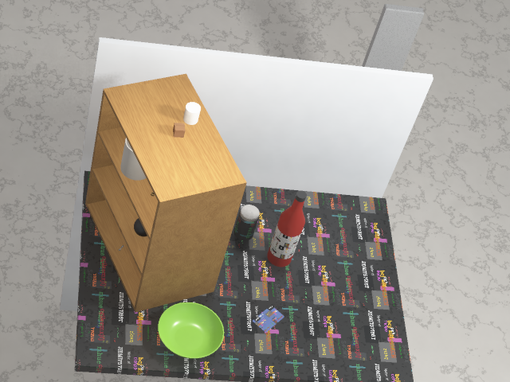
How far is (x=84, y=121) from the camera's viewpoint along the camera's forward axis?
5.20 meters

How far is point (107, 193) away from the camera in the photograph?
3.65 m

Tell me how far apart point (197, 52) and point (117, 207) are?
1.640 ft

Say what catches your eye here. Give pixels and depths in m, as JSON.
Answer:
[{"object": "jar", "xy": [246, 222], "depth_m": 3.797}, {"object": "cube", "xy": [178, 130], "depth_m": 3.382}]

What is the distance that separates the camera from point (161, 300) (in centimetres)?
363.0

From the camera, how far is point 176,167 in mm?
3331

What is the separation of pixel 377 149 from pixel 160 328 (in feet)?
3.09

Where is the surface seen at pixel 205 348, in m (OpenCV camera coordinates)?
(-0.141, 0.447, 3.575)

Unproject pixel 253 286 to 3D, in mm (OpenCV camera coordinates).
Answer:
(-6, 286, 3761)

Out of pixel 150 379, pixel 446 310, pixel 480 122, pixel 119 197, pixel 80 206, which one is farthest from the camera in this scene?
pixel 480 122

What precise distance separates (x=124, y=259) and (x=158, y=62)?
586mm

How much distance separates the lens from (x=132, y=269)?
370.1 cm

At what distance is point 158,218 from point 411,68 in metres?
2.77

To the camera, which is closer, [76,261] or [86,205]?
[86,205]

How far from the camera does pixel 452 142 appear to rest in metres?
5.55

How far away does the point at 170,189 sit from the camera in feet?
10.76

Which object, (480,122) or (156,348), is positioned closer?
(156,348)

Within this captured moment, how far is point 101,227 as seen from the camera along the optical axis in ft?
12.39
